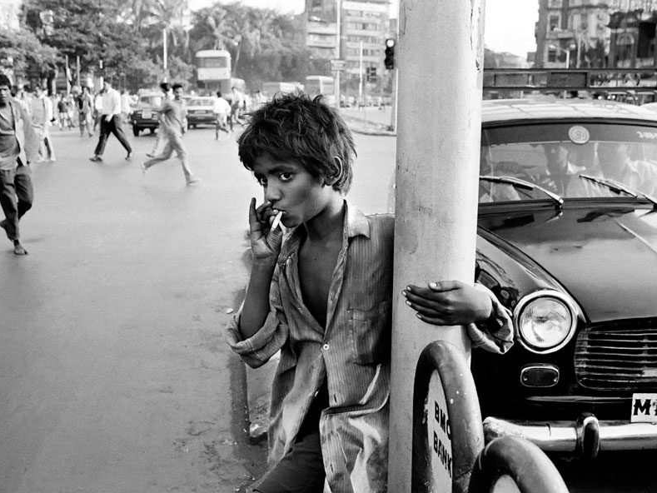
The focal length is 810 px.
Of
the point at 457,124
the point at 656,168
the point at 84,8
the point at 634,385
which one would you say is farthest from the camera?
the point at 84,8

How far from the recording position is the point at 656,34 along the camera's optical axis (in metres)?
72.7

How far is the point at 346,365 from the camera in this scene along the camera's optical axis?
211cm

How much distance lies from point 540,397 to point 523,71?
2.58 m

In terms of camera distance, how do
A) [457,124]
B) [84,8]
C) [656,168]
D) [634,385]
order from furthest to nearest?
[84,8] → [656,168] → [634,385] → [457,124]

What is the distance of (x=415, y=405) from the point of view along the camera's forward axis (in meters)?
1.88

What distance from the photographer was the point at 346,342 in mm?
2119

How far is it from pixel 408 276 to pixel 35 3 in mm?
60062

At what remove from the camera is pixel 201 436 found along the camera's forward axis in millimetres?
4041

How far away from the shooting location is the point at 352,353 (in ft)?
6.96

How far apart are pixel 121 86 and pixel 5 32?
23306mm

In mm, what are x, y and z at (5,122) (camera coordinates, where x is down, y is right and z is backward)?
(-1341, -3504, -8804)

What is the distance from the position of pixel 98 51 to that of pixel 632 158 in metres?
56.4

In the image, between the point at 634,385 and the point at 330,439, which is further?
the point at 634,385

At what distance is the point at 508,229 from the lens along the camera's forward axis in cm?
399

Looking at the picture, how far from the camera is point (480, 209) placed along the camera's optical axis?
4.34 m

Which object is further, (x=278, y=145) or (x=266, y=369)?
(x=266, y=369)

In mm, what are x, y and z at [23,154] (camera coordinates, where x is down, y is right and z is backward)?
(-1011, -3350, -8918)

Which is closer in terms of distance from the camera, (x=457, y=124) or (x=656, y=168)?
(x=457, y=124)

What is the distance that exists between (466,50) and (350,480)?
44.0 inches

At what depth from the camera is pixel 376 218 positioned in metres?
2.30

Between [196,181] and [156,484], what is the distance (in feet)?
39.0

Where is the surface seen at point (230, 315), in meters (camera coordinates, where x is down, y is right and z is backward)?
(0.52, -0.75, -6.15)
